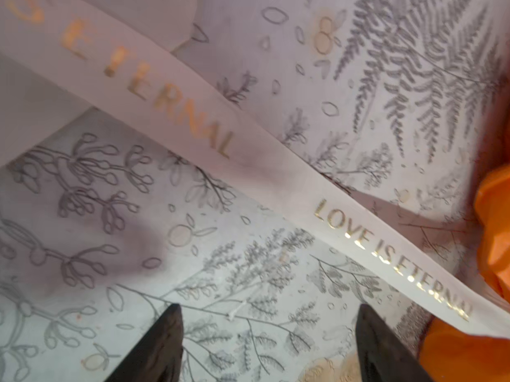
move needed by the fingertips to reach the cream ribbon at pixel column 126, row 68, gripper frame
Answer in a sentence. Your fingertips get to the cream ribbon at pixel column 126, row 68 if you move the hand 1.6 inches left, 2.9 inches up and 0.8 inches forward.
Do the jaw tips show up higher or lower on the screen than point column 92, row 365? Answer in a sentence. The jaw tips are higher in the picture.
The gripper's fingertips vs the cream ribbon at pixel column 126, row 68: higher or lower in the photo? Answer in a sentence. The gripper's fingertips are lower in the photo.
